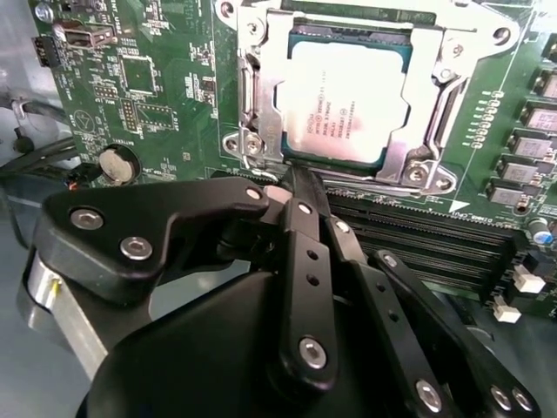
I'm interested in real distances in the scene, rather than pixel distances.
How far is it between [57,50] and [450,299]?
0.228 metres

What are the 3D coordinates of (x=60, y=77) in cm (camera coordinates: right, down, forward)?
(-10.8, -6.4, 17.0)

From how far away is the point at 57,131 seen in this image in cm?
21.4

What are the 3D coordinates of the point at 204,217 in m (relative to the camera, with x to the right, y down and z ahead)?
(-0.020, 0.003, 0.096)

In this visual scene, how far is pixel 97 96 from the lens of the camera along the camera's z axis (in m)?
0.170

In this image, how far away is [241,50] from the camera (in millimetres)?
130

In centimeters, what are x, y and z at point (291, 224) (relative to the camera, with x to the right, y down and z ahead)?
(0.4, 0.6, 10.7)

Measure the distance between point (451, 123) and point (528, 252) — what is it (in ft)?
0.204

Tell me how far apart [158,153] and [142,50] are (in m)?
0.050

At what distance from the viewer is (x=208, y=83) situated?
147mm

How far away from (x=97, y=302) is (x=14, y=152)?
0.699ft

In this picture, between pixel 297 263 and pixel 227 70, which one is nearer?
pixel 297 263

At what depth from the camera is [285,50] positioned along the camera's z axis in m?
0.125

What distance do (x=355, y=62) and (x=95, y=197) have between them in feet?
0.306

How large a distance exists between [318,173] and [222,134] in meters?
0.049

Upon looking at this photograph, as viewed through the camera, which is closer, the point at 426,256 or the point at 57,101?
the point at 426,256

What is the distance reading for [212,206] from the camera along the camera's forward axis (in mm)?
98

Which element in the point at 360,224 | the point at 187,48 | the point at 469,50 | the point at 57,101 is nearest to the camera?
the point at 469,50

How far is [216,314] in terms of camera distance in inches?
2.85

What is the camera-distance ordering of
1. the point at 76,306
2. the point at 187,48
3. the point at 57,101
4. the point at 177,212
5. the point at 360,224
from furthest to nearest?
the point at 57,101, the point at 360,224, the point at 187,48, the point at 177,212, the point at 76,306

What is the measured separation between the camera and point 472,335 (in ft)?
0.326

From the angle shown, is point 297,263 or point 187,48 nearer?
point 297,263

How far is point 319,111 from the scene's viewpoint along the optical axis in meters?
0.133
